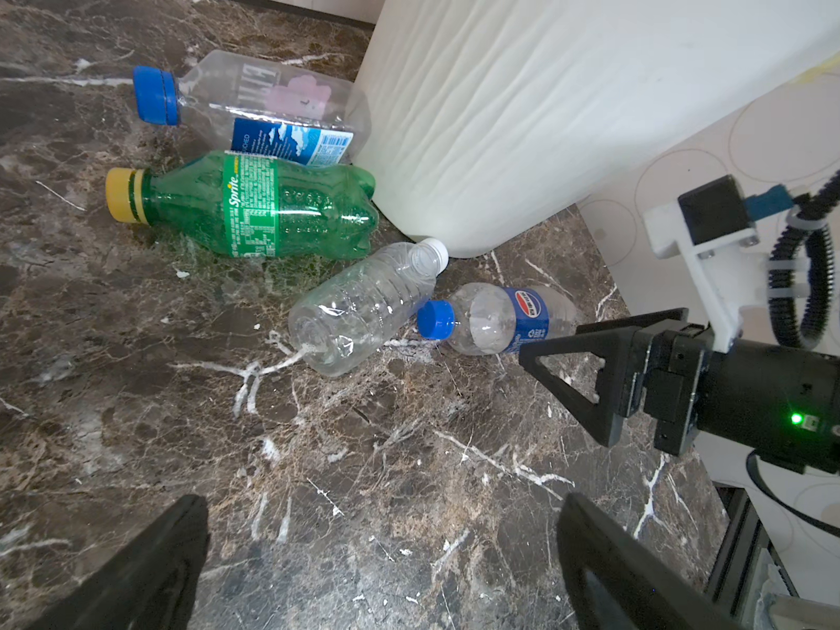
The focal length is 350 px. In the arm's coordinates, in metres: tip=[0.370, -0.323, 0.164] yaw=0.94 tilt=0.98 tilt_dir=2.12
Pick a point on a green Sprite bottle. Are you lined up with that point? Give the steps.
Green Sprite bottle: at (263, 208)
Where the gripper would land, going straight down: (255, 497)
Gap right in the image ≈ -0.028 m (as if seen from straight overhead; perspective puts the point's pixel right of the landing spot)
Gap up in the image ≈ 0.150 m
Image right, in the arm's axes = (cos(yaw), sin(yaw)) = (cos(0.94), sin(0.94)) = (0.590, 0.808)
Image up, in the arm's axes = (-sin(yaw), cos(yaw)) = (-0.808, 0.590)
Move = gap right × image right + gap up × image up = -0.028 × (0.590, 0.808) + 0.150 × (-0.808, 0.590) = (-0.138, 0.066) m
Target = tip + move = (0.370, -0.323) + (-0.138, 0.066) = (0.232, -0.257) m
Length of the move = √((-0.138)² + 0.066²) = 0.153 m
Lined up (within 0.02 m)? 0.153 ≥ 0.02, so no
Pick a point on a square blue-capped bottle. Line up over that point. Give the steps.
Square blue-capped bottle: at (263, 104)
Where the gripper would land, going straight down: (255, 497)
Gap right in the image ≈ -0.037 m (as if seen from straight overhead; perspective puts the point's pixel right of the landing spot)
Gap up in the image ≈ 0.232 m
Image right, in the arm's axes = (cos(yaw), sin(yaw)) = (cos(0.94), sin(0.94)) = (0.590, 0.808)
Image up, in the arm's axes = (-sin(yaw), cos(yaw)) = (-0.808, 0.590)
Move = gap right × image right + gap up × image up = -0.037 × (0.590, 0.808) + 0.232 × (-0.808, 0.590) = (-0.209, 0.107) m
Target = tip + move = (0.370, -0.323) + (-0.209, 0.107) = (0.161, -0.216) m
Length of the move = √((-0.209)² + 0.107²) = 0.235 m
Already lined up (within 0.02 m)? 0.235 ≥ 0.02, so no
